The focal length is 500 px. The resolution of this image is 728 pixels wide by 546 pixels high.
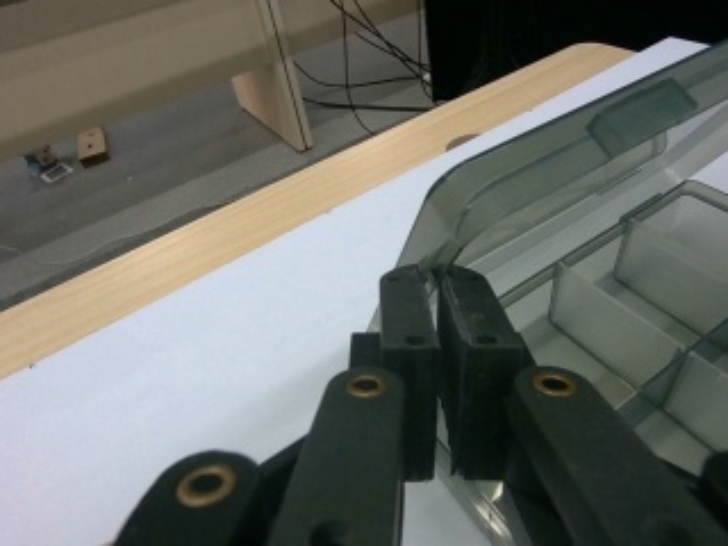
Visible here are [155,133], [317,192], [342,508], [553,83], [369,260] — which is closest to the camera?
[342,508]

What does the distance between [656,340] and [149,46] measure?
154.9cm

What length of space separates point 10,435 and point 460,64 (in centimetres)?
146.2

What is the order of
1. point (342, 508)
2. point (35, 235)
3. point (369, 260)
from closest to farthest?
point (342, 508)
point (369, 260)
point (35, 235)

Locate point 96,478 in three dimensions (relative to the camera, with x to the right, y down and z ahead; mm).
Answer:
(-121, 93, 229)

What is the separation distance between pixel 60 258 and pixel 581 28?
62.78 inches

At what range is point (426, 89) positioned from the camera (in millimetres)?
2007

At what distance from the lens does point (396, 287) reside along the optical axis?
10.8cm

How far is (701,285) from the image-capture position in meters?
0.22

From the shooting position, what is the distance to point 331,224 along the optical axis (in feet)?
1.11

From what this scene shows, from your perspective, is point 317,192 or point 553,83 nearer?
point 317,192

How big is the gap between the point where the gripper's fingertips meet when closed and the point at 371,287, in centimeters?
17.6

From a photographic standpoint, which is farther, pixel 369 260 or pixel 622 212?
pixel 369 260

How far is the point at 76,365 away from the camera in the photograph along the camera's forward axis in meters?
0.28

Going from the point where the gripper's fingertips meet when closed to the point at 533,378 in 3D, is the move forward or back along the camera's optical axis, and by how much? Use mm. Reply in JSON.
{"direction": "back", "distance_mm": 40}

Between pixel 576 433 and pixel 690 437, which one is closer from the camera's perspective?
pixel 576 433

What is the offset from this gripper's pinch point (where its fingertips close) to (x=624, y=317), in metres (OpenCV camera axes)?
(0.095, 0.011, 0.089)

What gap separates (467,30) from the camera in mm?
1359

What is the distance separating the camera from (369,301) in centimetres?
28.1

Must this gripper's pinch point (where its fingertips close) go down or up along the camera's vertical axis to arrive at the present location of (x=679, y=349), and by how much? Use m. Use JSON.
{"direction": "down", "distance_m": 0.022}

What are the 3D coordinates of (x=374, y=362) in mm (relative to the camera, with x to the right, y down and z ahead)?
(2, 16, 87)

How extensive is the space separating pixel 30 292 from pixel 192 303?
1.43 m

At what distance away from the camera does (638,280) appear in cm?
24.8

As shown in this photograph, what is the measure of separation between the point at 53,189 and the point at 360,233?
6.475 ft

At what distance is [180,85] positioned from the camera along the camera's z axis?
1.51m

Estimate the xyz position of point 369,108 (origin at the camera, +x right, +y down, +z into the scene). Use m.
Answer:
(0.026, -0.661, 1.979)

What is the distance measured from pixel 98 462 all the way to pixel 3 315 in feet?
0.62
